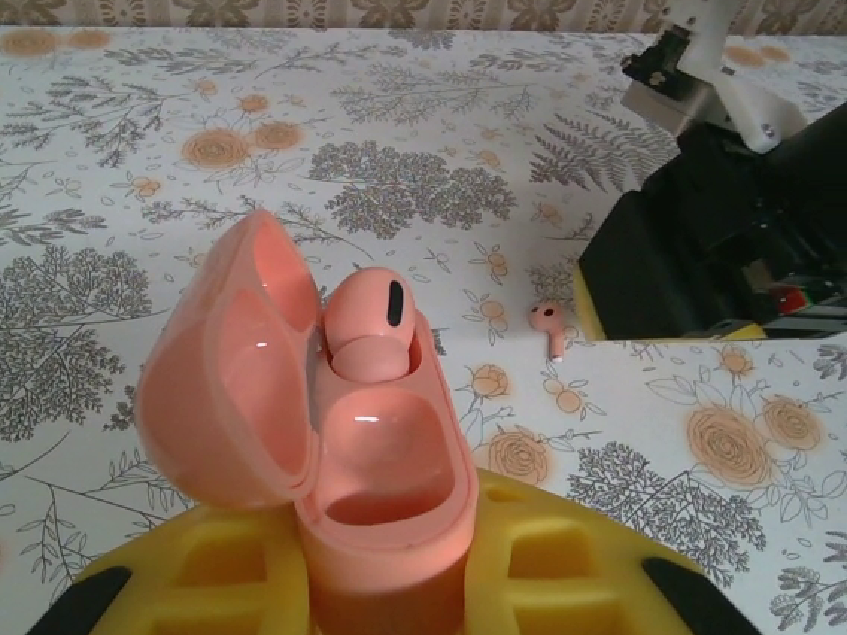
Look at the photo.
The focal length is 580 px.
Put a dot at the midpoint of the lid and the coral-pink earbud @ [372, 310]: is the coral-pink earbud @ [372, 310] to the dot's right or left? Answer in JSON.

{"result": "right"}

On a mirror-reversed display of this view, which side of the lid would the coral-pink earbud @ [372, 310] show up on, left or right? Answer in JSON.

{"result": "left"}

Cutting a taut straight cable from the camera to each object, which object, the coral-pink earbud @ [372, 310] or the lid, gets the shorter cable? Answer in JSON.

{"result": "the lid"}

